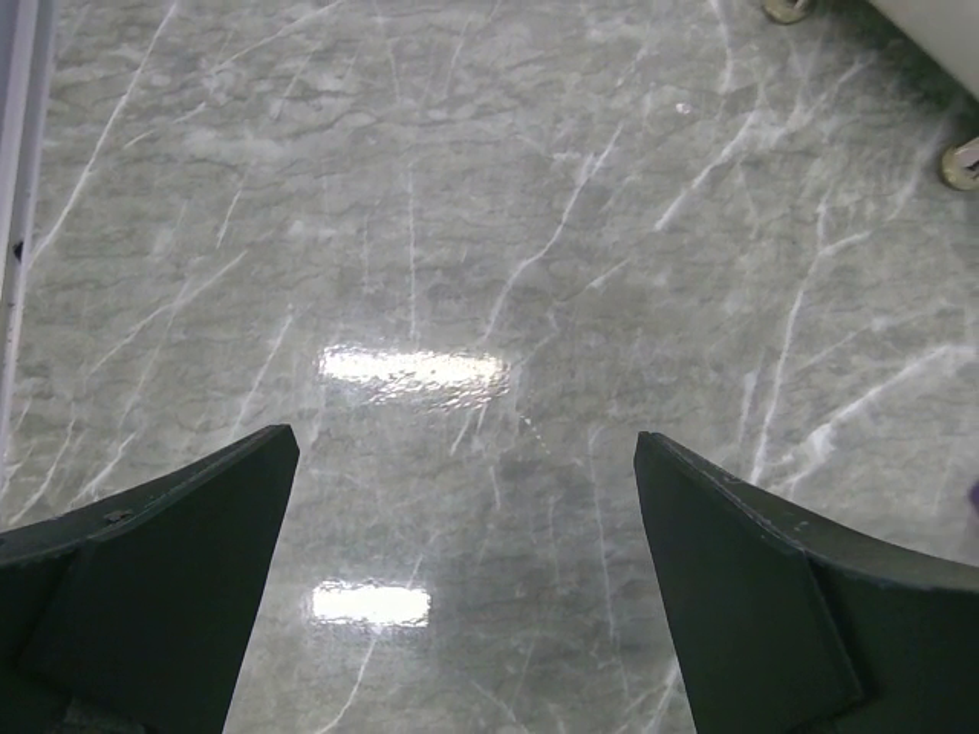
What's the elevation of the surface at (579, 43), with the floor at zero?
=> 0.0 centimetres.
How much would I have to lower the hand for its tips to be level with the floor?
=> 13.8 centimetres.
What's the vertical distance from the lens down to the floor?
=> 28.8 centimetres.
